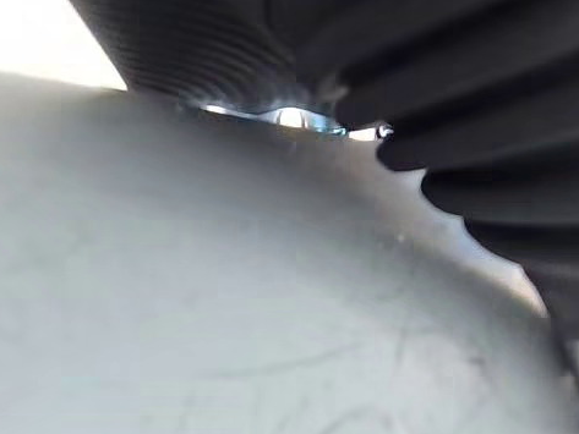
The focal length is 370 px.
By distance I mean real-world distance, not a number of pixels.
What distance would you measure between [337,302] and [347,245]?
17 mm

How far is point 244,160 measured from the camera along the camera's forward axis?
0.100 m

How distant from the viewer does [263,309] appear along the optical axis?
0.072 meters

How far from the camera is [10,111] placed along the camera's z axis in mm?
68

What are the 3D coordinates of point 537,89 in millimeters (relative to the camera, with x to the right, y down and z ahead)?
(31, -16, 45)

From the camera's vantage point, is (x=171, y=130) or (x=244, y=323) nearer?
(x=244, y=323)

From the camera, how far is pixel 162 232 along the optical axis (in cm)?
7.3

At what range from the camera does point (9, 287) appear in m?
0.051

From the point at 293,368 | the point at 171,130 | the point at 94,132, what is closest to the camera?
the point at 293,368

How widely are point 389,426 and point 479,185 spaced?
4.2 centimetres

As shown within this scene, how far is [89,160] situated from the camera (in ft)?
0.243

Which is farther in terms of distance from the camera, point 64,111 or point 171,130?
point 171,130

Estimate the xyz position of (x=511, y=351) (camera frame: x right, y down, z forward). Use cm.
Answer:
(4.2, 2.6, 6.9)

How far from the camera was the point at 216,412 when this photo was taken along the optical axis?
0.183ft

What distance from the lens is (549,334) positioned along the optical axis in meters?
0.073

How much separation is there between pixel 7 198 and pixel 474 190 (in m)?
0.074

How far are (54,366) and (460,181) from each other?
0.068 meters

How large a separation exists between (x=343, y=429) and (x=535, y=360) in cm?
4.1

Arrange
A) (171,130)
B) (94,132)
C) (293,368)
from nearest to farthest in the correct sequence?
(293,368) → (94,132) → (171,130)

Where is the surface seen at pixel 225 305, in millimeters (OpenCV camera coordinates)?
(-11, 16, 68)

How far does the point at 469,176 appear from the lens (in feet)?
0.199

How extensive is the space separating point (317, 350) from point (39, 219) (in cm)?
5.0
